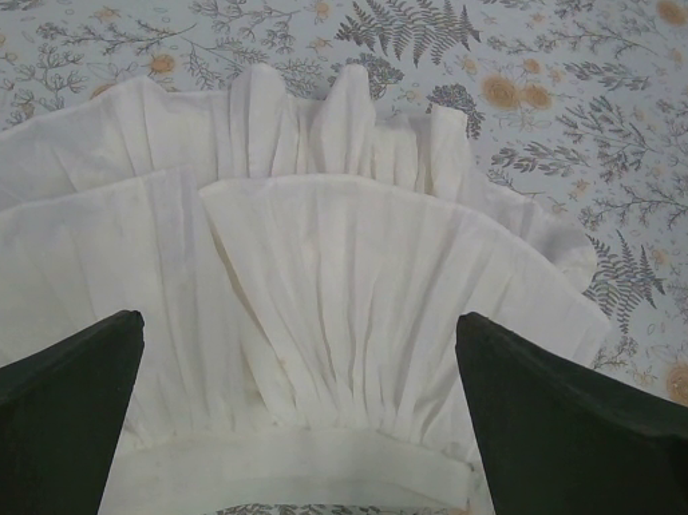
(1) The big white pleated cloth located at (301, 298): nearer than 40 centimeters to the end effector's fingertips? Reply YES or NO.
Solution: YES
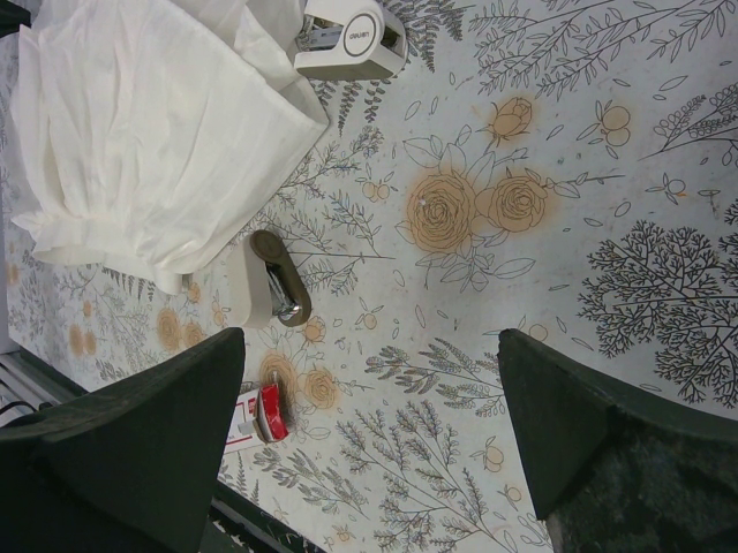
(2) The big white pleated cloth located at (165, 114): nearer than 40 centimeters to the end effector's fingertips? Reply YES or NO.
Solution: YES
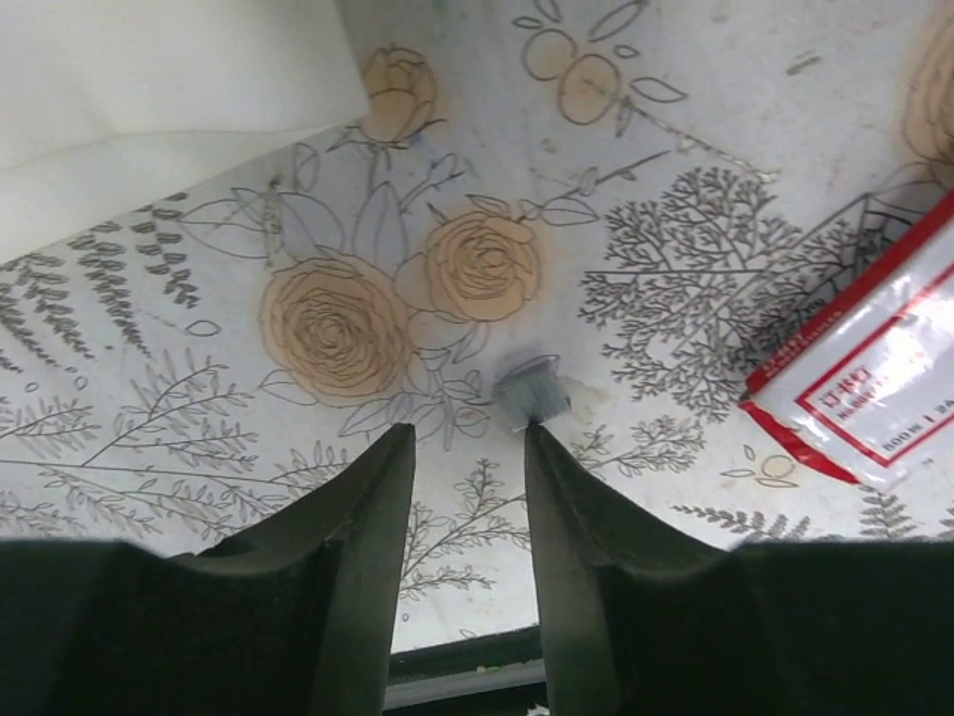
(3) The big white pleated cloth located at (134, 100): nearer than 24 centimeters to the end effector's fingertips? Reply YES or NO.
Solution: YES
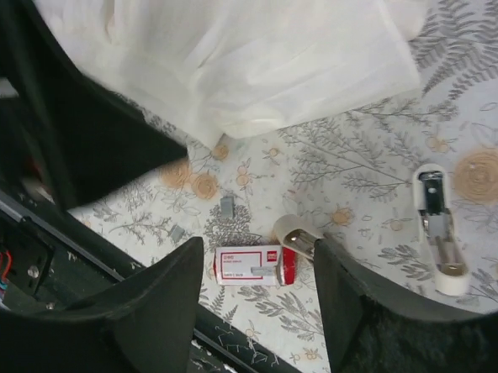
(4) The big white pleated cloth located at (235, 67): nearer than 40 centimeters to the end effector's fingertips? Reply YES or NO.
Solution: YES
